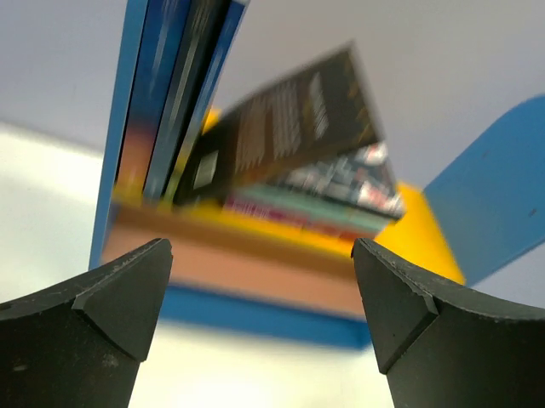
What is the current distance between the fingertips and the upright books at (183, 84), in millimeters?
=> Approximately 152 millimeters.
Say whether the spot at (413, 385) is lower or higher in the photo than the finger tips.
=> The spot at (413, 385) is lower in the photo.
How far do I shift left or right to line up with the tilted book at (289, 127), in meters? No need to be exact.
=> It comes to 0.02 meters to the right.
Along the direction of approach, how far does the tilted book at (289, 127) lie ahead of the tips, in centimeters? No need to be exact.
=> The tilted book at (289, 127) is 19 centimeters ahead.
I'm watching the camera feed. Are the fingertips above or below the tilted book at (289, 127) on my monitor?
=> The fingertips appear below the tilted book at (289, 127) in the image.
